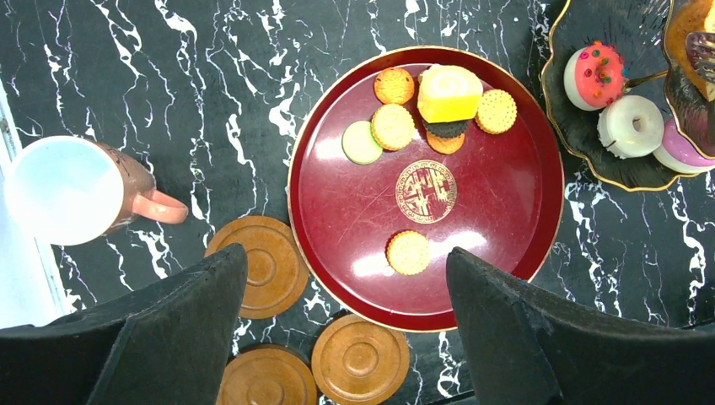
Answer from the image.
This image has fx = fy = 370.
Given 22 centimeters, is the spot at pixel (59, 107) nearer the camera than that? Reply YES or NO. NO
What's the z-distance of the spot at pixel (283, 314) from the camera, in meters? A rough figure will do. 0.40 meters
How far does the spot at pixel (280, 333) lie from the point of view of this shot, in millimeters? 399 millimeters
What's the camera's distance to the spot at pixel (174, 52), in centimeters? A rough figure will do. 37 centimeters
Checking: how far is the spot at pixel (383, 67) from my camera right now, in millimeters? 385 millimeters
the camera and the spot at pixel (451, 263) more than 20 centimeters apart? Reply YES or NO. NO
